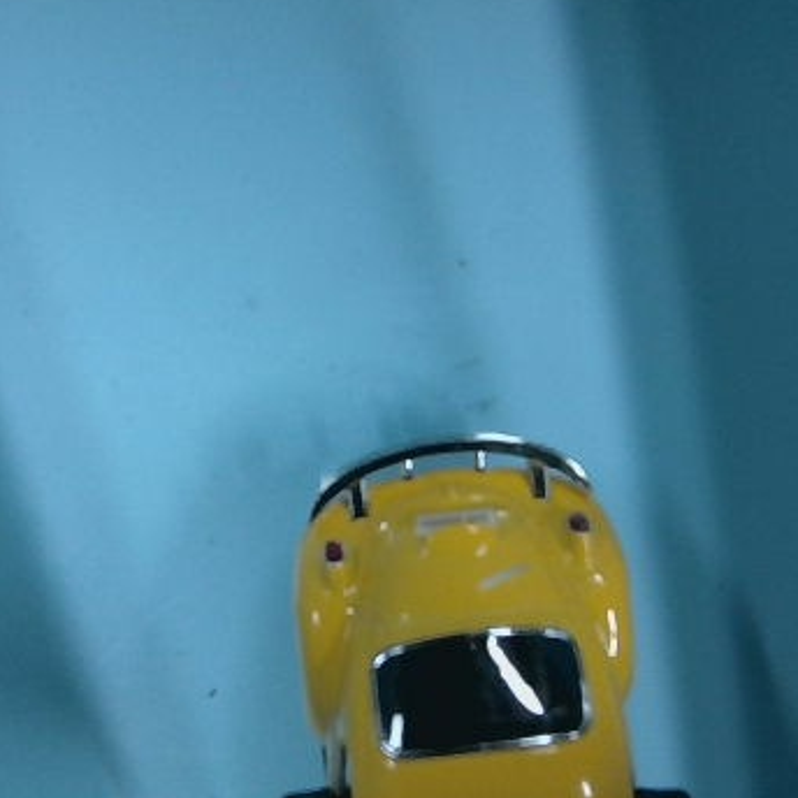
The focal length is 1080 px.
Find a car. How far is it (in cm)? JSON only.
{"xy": [469, 766], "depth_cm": 13.4}
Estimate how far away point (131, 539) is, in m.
0.18
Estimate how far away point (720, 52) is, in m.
0.16
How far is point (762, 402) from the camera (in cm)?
17.8
